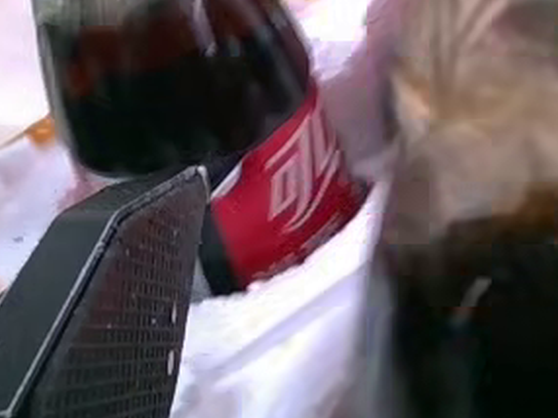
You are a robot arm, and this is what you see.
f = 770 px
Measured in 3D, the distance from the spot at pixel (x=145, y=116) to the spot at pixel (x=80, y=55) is 1.6 cm.
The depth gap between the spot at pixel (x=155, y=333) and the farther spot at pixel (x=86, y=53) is 5.2 cm.
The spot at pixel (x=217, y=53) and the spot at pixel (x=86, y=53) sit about 2.3 cm from each other.
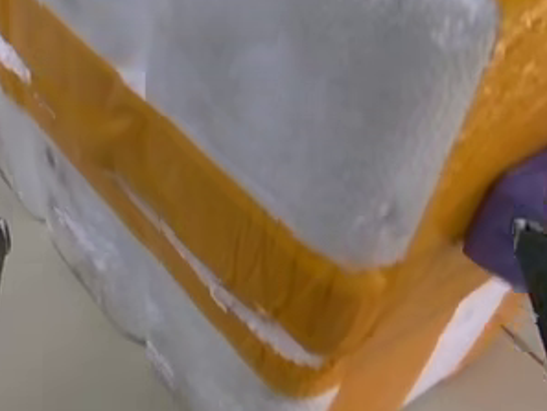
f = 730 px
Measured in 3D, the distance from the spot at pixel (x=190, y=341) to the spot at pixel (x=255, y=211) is 8.3 cm.
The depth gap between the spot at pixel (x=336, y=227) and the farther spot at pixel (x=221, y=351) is 7.2 cm.
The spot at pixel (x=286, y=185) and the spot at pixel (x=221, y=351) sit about 8.3 cm from each other.
